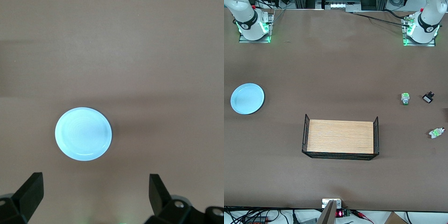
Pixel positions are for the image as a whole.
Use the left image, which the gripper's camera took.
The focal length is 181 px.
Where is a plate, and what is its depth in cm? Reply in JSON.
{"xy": [83, 134], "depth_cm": 60.7}
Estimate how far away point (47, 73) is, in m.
0.566
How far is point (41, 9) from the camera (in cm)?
52.5
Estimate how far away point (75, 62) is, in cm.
55.8
